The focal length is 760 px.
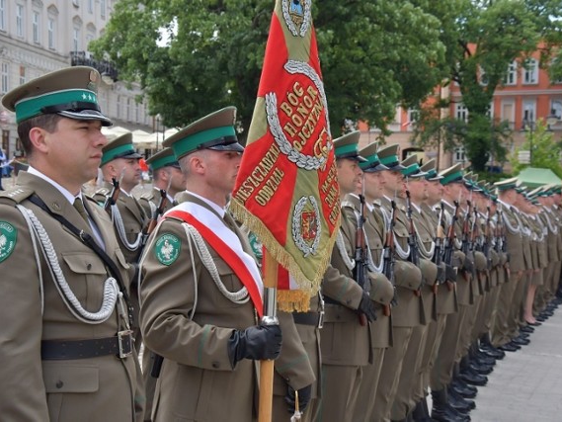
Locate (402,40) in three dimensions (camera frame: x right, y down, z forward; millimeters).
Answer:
(3755, -5284, 23528)

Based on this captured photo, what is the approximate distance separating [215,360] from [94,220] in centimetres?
74

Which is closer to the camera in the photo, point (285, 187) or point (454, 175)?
point (285, 187)

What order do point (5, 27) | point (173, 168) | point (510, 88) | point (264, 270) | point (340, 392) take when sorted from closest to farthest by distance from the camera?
point (264, 270), point (340, 392), point (173, 168), point (5, 27), point (510, 88)

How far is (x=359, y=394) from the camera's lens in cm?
521

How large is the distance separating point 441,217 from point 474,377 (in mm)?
2058

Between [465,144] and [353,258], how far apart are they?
142 ft

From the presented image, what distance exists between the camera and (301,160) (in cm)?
329

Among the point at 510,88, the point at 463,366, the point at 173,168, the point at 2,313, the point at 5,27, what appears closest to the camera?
the point at 2,313

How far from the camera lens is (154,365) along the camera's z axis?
3458mm

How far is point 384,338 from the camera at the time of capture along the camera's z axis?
5147mm

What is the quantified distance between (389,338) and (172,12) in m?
19.2

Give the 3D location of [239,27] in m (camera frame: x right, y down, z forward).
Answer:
(-1.18, -5.22, 21.53)

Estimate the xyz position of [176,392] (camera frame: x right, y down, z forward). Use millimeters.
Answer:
(-455, 790, 3291)

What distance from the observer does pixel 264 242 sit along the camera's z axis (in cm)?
320

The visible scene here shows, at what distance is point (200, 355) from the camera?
3.08 meters

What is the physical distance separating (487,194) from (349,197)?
5177 mm

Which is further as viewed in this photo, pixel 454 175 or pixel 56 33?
pixel 56 33

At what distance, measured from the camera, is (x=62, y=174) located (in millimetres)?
2761

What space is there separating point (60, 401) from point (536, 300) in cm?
1158

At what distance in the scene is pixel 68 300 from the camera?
258 cm

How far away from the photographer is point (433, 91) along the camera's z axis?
30.6 meters

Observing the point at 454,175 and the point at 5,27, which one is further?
the point at 5,27
